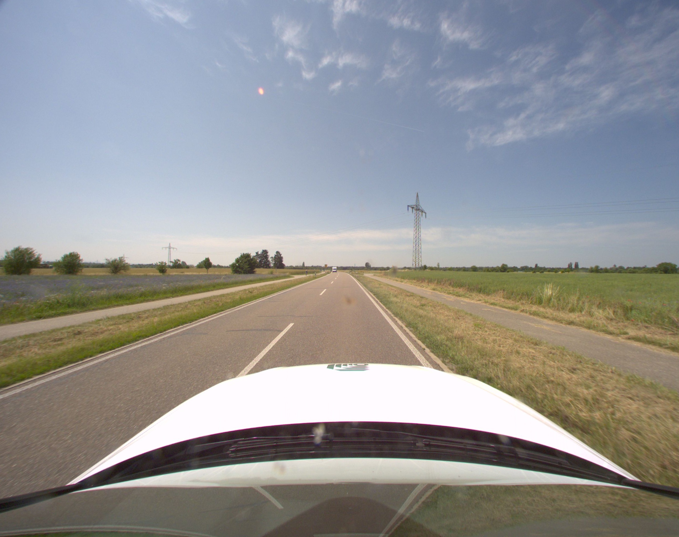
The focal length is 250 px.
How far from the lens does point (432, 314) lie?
7.42 metres

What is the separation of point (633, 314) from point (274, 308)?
1183cm

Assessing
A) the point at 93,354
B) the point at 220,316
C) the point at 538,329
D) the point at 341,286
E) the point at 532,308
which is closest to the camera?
the point at 93,354

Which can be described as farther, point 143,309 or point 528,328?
point 143,309

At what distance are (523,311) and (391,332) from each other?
7450mm

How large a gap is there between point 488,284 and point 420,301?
11.0m

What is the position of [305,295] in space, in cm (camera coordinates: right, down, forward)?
(-227, 164, 1499)

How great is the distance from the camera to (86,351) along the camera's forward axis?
4.73 m

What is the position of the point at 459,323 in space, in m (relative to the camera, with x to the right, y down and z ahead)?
(2.93, 1.42, 6.48)

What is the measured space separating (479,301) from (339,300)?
24.4 ft

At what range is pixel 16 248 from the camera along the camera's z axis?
158 feet

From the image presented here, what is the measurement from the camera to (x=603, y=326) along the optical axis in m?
7.24

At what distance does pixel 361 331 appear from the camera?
20.4ft

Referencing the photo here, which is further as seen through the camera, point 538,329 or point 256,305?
point 256,305

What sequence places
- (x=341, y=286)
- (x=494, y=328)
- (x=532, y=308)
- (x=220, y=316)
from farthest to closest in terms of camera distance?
(x=341, y=286) > (x=532, y=308) > (x=220, y=316) > (x=494, y=328)

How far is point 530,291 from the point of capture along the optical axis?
12.6 meters

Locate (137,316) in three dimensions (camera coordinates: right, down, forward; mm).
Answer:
(-6971, 1631, 8556)

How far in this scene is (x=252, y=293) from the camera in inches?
634

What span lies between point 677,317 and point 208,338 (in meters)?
12.2

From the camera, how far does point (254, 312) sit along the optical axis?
9309 mm

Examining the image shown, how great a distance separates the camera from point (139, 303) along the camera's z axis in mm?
13489

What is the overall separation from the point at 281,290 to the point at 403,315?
12876mm

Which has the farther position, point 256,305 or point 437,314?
point 256,305
